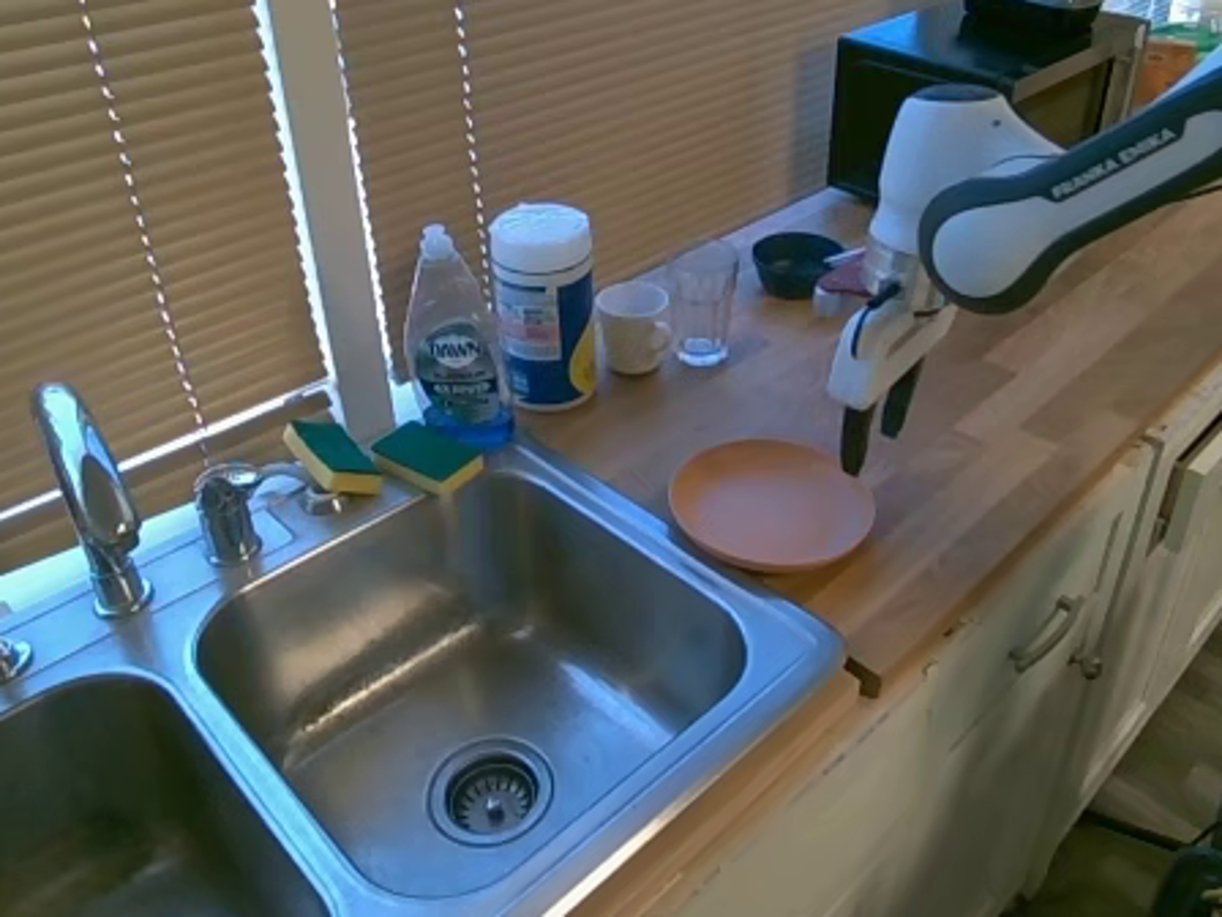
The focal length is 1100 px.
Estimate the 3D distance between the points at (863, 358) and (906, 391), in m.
0.166
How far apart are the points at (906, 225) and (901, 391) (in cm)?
21.1
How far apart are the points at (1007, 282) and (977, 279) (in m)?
0.020
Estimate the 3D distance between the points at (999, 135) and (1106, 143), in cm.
14.0
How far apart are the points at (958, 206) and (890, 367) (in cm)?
20.4
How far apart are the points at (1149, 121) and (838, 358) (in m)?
0.309
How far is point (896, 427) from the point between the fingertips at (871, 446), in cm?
4.0
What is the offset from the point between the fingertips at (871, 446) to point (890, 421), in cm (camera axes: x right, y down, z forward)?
2.4, -2.2, 2.5
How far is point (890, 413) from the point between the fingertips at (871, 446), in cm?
4.3
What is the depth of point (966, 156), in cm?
86.5
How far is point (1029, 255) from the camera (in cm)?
76.2
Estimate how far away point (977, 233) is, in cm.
77.3
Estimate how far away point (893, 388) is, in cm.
105.8
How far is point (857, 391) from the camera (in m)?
0.915
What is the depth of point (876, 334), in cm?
89.8
